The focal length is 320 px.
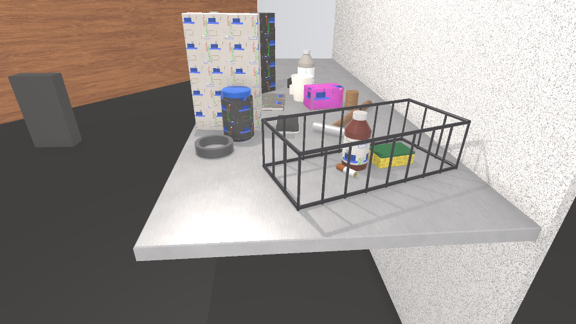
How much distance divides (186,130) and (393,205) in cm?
238.2

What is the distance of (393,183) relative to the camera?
2.129ft

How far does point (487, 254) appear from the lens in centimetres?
67.2

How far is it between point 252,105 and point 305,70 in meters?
0.52

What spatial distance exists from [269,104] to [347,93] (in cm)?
27.3

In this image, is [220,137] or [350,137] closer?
[350,137]

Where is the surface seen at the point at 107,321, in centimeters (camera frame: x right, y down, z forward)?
(-62.9, 55.7, 110.3)

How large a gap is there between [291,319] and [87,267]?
88.6cm

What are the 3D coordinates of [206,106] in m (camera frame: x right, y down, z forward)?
(-0.230, -0.156, 0.887)

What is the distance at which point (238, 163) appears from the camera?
0.73 meters

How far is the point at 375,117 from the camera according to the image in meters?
0.79

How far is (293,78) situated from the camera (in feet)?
3.77

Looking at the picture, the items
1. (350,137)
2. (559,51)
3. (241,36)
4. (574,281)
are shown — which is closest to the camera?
(559,51)

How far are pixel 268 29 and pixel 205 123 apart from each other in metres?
0.51

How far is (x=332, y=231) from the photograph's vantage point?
52.4 cm

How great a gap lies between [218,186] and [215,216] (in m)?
0.10

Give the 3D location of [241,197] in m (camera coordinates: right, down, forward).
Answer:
(-0.090, 0.069, 0.610)

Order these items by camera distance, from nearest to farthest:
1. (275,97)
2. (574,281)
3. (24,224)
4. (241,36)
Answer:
(241,36) < (275,97) < (574,281) < (24,224)

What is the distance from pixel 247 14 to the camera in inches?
30.56

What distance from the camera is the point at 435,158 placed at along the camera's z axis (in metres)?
0.77

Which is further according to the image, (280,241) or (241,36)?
(241,36)

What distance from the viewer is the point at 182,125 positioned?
9.239 ft

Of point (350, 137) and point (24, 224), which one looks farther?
point (24, 224)
